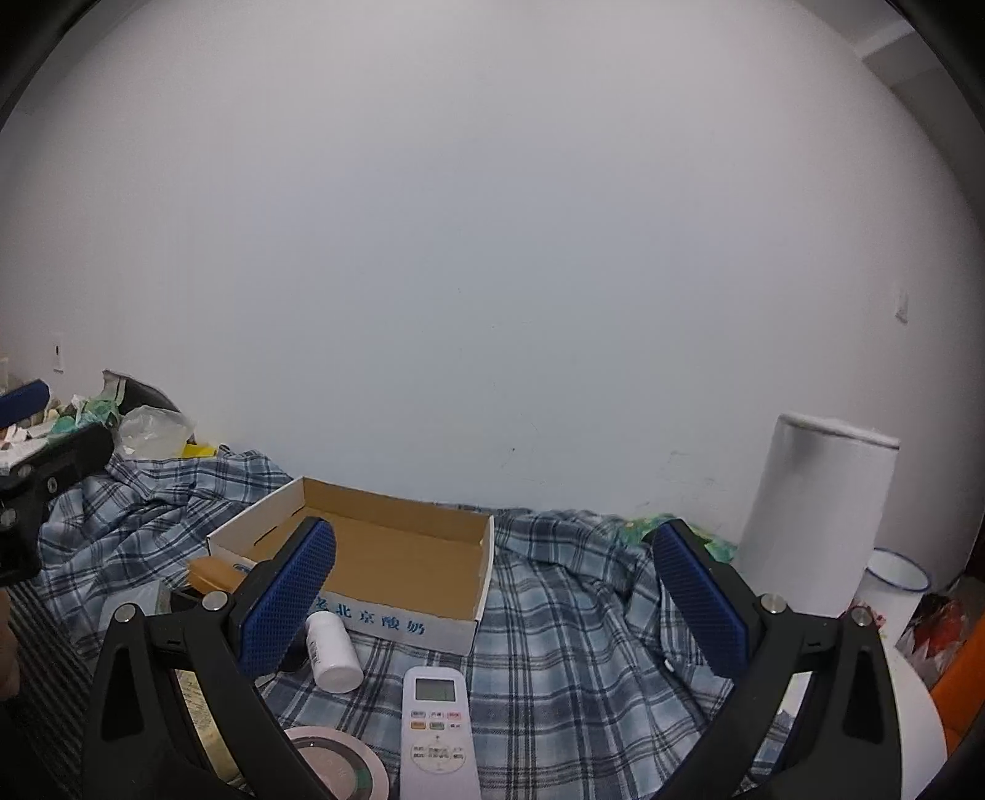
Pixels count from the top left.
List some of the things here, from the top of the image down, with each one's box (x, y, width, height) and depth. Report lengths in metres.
1. open cardboard box: [207, 478, 287, 177]; 0.341 m
2. white cylinder: [306, 611, 57, 83]; 0.177 m

